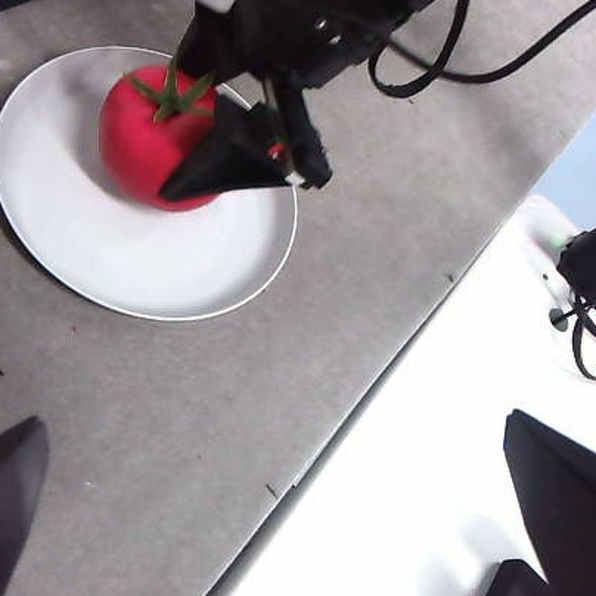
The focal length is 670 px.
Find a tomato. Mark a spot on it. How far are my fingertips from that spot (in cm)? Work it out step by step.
Where the fingertips would meet: pixel (283, 431), depth ≈ 12.3 cm
Tomato: pixel (157, 114), depth ≈ 35.9 cm
Ahead = object depth − fingertip depth = 35.9 − 12.3 = 23.6 cm
Right of the fingertips ≈ -6.6 cm
Down from the fingertips ≈ -11.4 cm
Total distance = √(ahead² + right² + down²) = √(23.6² + (-6.6)² + (-11.4)²) = 27.0 cm
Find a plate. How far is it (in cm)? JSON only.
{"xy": [151, 263], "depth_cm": 40.0}
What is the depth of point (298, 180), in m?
0.340
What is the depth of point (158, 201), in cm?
37.7
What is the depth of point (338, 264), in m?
0.467
